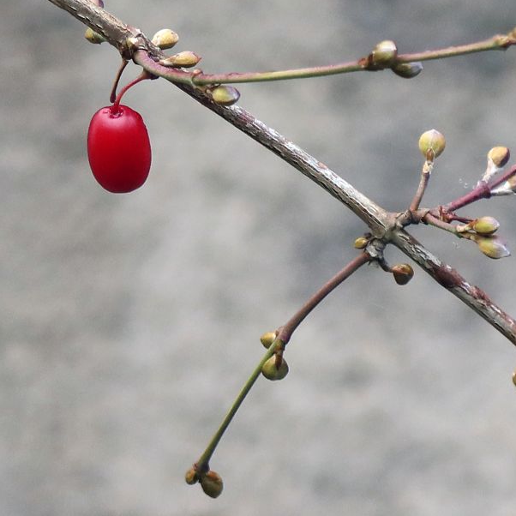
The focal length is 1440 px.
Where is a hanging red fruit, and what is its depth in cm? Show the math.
Pixel: (118, 148)
Endpoints: (113, 105), (124, 191)
Span in pixels = √((124 − 113)² + (191 − 105)²) = 87 px
Real span ≈ 1.5 cm
Distance = focal length × real span ÷ span in pixels = 1440 × 1.5 ÷ 87 = 24.8 cm
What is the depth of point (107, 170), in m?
0.248
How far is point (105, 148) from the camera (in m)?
0.247
